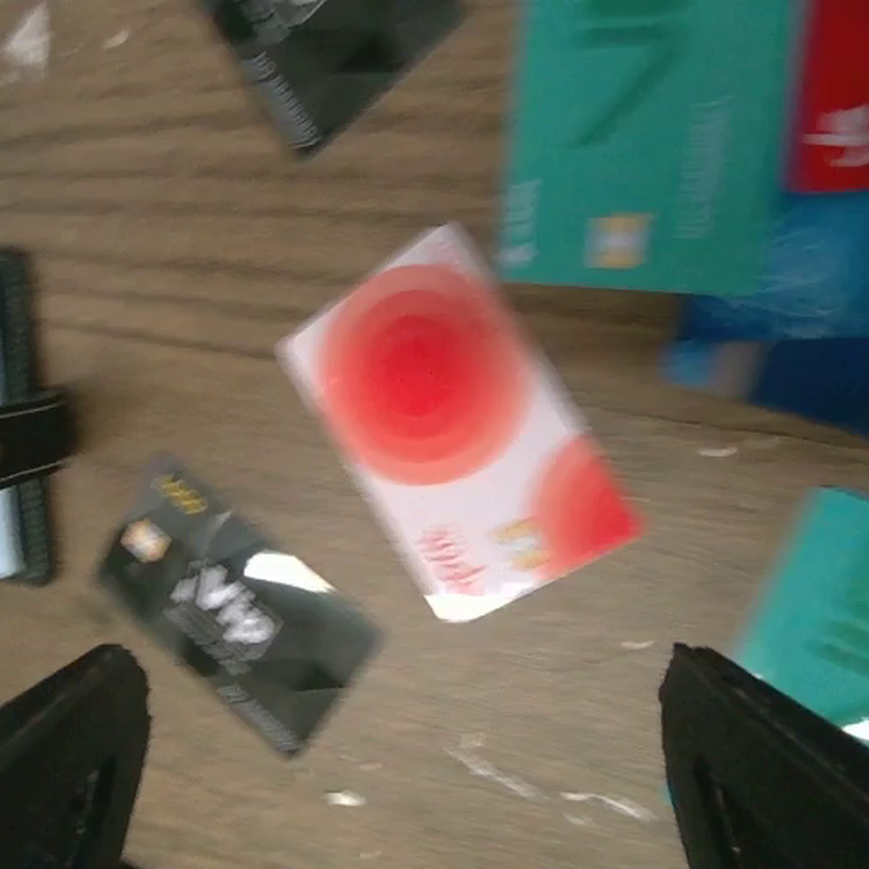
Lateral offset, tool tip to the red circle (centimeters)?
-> Right 1.2 cm
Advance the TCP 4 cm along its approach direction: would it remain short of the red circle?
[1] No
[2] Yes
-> 2
